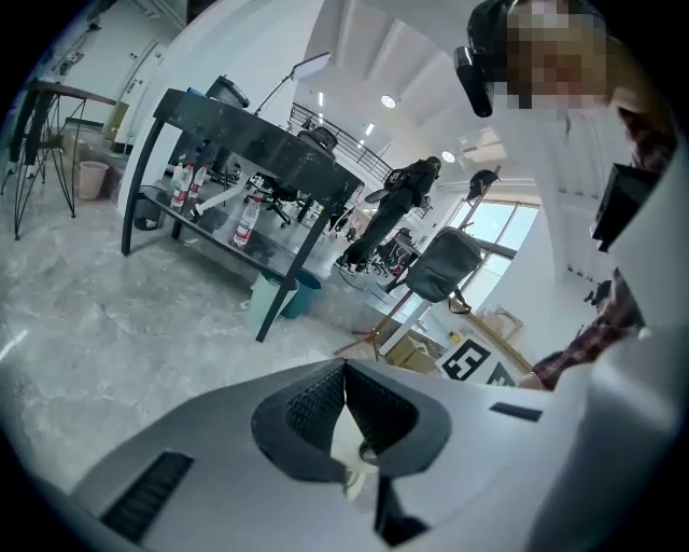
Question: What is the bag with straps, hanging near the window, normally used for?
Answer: Carrying personal belongings

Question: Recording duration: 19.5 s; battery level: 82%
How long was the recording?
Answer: 19.5 seconds

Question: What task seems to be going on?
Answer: Someone seems to be moving or trying out the gripper in a workspace, without clearly handling any object yet.

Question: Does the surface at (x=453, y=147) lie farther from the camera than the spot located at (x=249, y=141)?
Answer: Yes.

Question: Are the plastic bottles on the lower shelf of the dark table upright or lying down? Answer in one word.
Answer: Upright

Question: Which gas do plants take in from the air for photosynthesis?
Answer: Carbon dioxide

